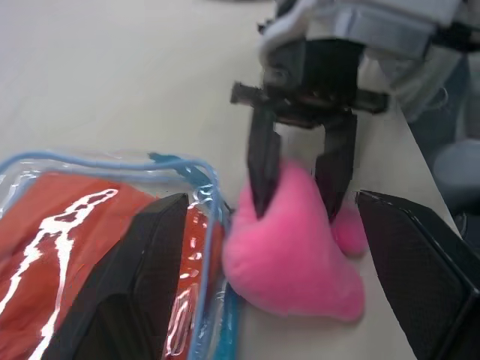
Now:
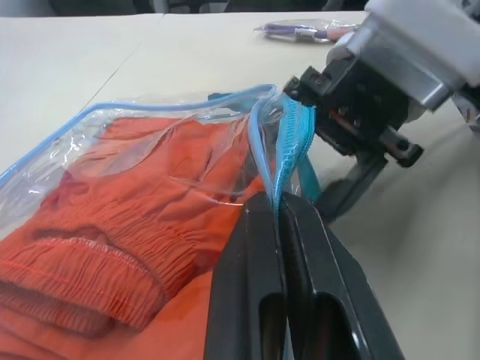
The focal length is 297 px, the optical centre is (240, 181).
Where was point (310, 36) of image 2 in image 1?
out of view
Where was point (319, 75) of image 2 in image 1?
moved
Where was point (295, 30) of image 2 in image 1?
out of view
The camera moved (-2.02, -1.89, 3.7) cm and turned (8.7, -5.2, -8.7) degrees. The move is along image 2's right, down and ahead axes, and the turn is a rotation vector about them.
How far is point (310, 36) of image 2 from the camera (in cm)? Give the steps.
In image 1: out of view, so can't triangulate
Estimated depth ≈ 42.1 cm
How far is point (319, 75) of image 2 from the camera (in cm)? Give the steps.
In image 1: it moved, so can't triangulate
Estimated depth ≈ 14.2 cm
